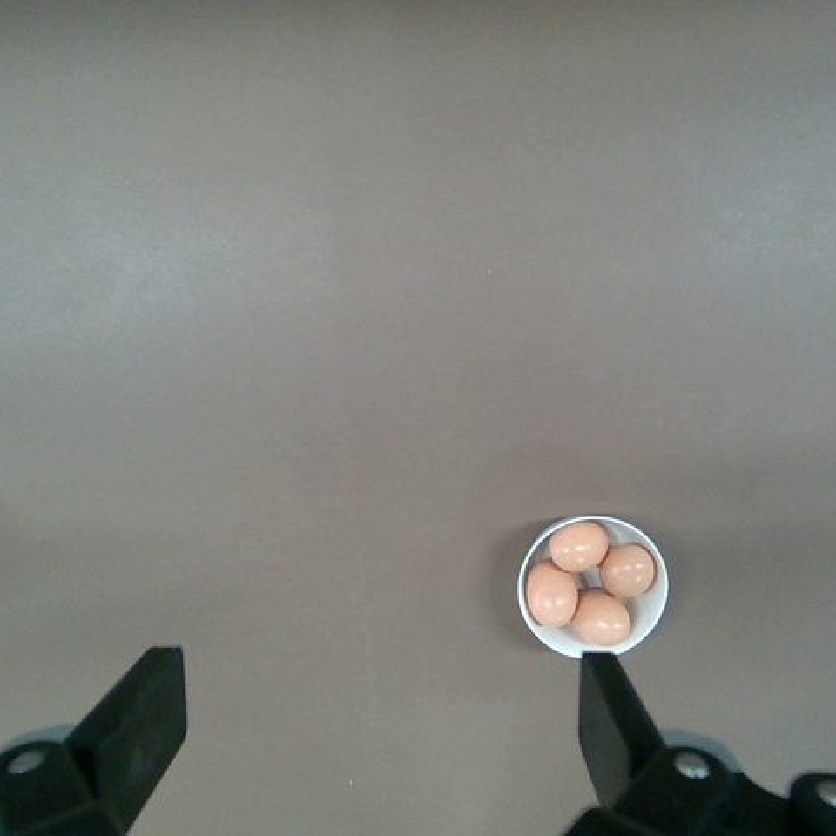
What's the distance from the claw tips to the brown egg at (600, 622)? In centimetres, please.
Roughly 39.6 centimetres

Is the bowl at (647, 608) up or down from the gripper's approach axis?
Down

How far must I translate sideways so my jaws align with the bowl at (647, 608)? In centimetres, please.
18.8 centimetres right

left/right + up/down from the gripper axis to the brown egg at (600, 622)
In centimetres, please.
14.4 centimetres right, 13.7 centimetres down

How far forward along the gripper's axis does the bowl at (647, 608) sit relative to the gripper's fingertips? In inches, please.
Roughly 14.4 inches

